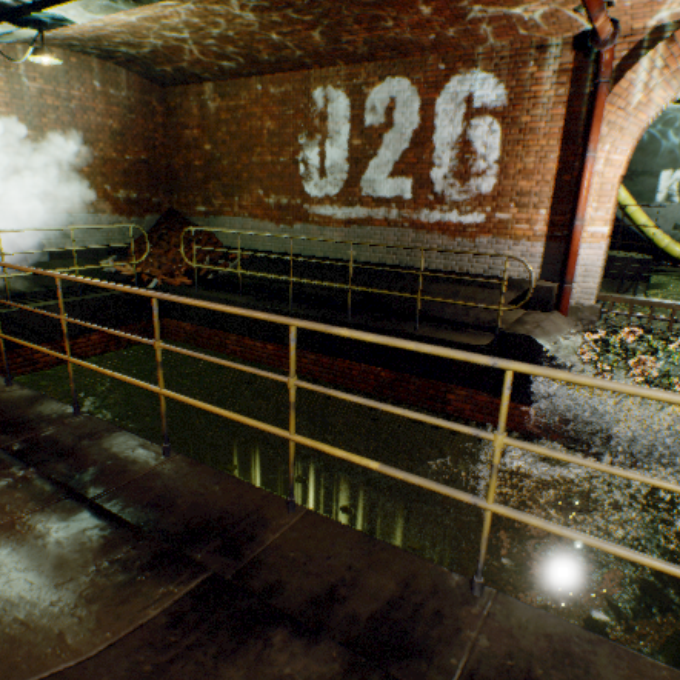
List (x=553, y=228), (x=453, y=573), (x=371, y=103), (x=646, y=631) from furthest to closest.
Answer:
(x=371, y=103), (x=553, y=228), (x=646, y=631), (x=453, y=573)

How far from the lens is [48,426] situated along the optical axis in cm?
428

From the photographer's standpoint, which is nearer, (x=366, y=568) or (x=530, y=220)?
(x=366, y=568)

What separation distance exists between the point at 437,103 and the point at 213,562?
8.74m

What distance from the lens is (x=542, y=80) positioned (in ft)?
26.7

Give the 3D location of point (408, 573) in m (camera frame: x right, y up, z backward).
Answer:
(0.38, -1.32, -2.75)

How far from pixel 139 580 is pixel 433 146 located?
8776mm

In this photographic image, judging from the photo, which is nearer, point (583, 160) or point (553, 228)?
point (583, 160)

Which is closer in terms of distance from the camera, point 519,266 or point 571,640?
point 571,640

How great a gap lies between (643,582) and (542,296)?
446 centimetres

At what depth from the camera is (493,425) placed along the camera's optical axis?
7437 mm

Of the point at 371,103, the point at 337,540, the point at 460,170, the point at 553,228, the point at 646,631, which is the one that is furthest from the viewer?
the point at 371,103

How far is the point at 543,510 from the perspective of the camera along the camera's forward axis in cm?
730

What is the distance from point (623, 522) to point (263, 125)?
10.3 meters

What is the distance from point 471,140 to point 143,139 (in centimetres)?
817

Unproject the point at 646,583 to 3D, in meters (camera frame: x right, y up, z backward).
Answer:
(4.33, -3.45, -6.93)

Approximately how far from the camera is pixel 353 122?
10.0 m

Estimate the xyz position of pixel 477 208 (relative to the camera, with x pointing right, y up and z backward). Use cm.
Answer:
(250, 238, -909)

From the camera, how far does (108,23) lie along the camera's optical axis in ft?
27.6

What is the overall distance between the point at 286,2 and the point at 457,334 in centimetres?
566

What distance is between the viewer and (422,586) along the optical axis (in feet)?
8.71

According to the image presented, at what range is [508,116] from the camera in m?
8.49

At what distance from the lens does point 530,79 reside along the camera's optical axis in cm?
821
